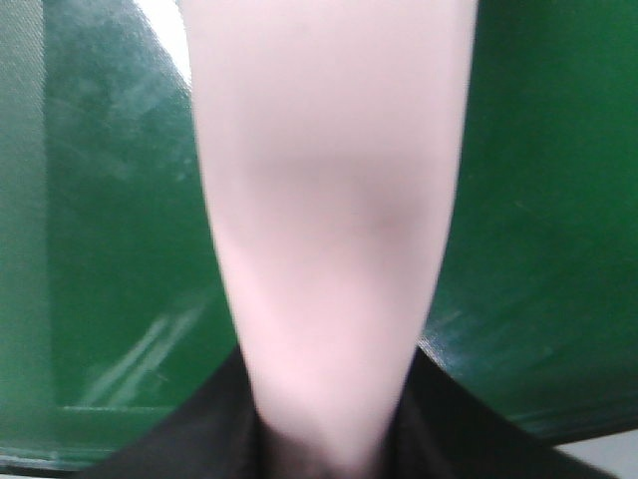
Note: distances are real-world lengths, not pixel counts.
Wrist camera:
(1) Please determine how far apart pixel column 113, row 225 and pixel column 425, row 365 are. Tell me briefly.
Solution: About 0.152 meters, straight-line.
(2) Please determine how far apart pixel column 287, row 445 and pixel column 540, row 338 are. Tell me briefly.
Solution: About 0.165 meters, straight-line.
(3) Please determine how far apart pixel column 568, row 198 and pixel column 61, row 166 are. Tell me briefly.
Solution: About 0.196 meters, straight-line.
(4) For my depth test, please say which of pixel column 287, row 445 and pixel column 568, row 198 is the farther object. Tell me briefly.
Solution: I think pixel column 568, row 198.
(5) Give me the depth of pixel column 113, row 225. Tell me briefly.
Solution: 0.200 meters, roughly.
(6) Which sits in front relative to the camera, pixel column 540, row 338 or pixel column 425, row 365? Tell me briefly.
Solution: Pixel column 425, row 365 is closest.
(7) Estimate depth: pixel column 61, row 166. Tell me briefly.
Solution: It's roughly 0.194 meters from the lens.
